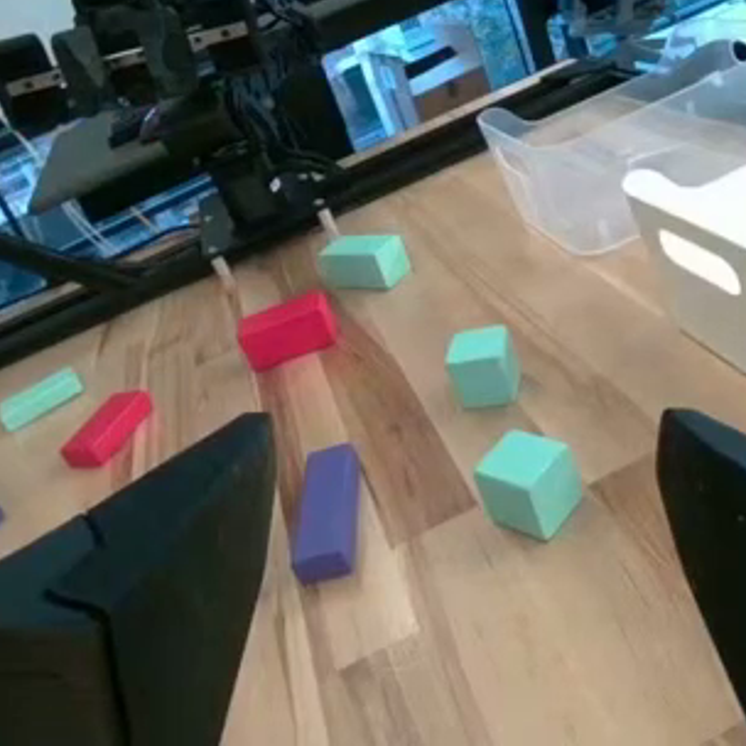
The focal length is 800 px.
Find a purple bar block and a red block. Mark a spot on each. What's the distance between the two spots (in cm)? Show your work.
Purple bar block: pixel (327, 509), depth ≈ 36.8 cm
Red block: pixel (290, 330), depth ≈ 53.2 cm
Difference across the image ≈ 8.8 cm
Depth difference = 53.2 - 36.8 = 16.4 cm
Distance = sqrt(difference across the image^2 + depth difference^2) = sqrt(8.8^2 + 16.4^2) = 18.6 cm
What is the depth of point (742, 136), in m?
0.50
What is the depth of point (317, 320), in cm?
53.2
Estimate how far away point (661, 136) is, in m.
0.48
